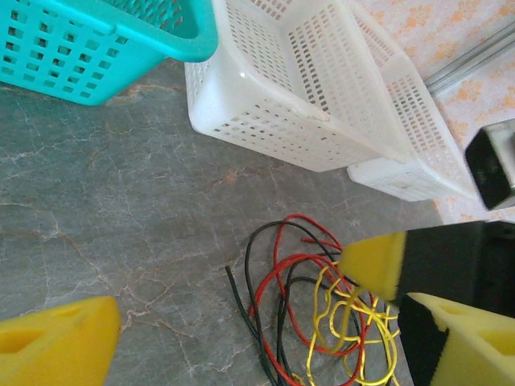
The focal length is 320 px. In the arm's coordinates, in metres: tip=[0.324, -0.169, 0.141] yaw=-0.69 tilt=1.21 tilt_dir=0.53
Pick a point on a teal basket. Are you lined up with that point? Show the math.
Teal basket: pixel (77, 51)
Going straight down, the gripper lands at: (102, 359)
Offset right in the image ≈ -0.076 m
Offset up in the image ≈ 0.136 m
Image right, in the arm's axes = (cos(yaw), sin(yaw)) = (cos(-0.69), sin(-0.69)) = (0.771, -0.637)
Image up, in the arm's axes = (-sin(yaw), cos(yaw)) = (0.637, 0.771)
Move = offset right × image right + offset up × image up = -0.076 × (0.771, -0.637) + 0.136 × (0.637, 0.771) = (0.028, 0.153) m
New position = tip + move = (0.324, -0.169) + (0.028, 0.153) = (0.352, -0.016) m
Distance to move = √(0.028² + 0.153²) = 0.156 m
Lined up (within 0.02 m)? 0.156 ≥ 0.02, so no
